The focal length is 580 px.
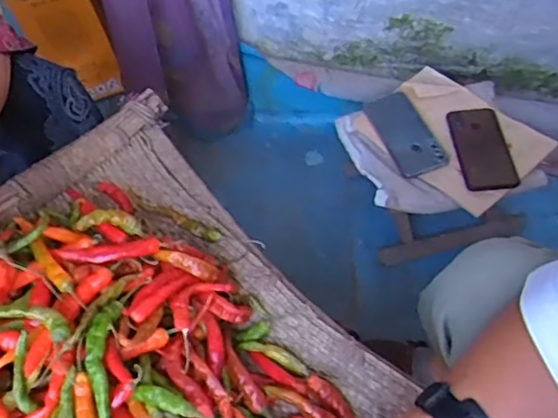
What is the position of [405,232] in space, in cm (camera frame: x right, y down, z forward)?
(21.8, 4.0, 100.6)

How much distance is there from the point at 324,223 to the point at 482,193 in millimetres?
289

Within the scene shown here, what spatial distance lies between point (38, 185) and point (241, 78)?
21.83 inches

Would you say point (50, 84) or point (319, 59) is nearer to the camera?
point (50, 84)

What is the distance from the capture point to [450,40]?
1.056 meters

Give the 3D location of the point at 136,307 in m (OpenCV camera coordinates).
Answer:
(-0.128, 0.088, 0.526)

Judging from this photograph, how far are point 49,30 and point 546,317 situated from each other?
3.376 ft

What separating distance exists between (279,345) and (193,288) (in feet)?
0.321

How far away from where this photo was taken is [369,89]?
110.6 cm

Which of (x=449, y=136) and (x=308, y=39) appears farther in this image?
(x=308, y=39)

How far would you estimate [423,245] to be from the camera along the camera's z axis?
987mm

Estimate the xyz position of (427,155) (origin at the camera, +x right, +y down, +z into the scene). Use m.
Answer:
(0.233, -0.084, 0.915)

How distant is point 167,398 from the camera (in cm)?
48.9

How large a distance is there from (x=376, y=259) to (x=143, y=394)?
22.79 inches

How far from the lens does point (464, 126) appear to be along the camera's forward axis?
3.053 ft

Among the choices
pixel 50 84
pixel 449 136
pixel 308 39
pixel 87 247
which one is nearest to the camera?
pixel 87 247

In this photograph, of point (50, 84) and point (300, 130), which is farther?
point (300, 130)

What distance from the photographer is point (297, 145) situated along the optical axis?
3.855 feet

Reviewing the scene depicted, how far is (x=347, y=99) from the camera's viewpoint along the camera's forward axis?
1098 mm

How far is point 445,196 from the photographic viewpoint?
0.876 metres

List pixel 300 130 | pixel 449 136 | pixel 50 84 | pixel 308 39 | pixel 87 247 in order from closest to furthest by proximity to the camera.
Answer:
pixel 87 247 < pixel 50 84 < pixel 449 136 < pixel 308 39 < pixel 300 130

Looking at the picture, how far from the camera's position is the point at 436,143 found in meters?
0.922

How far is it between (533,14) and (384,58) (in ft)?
0.859
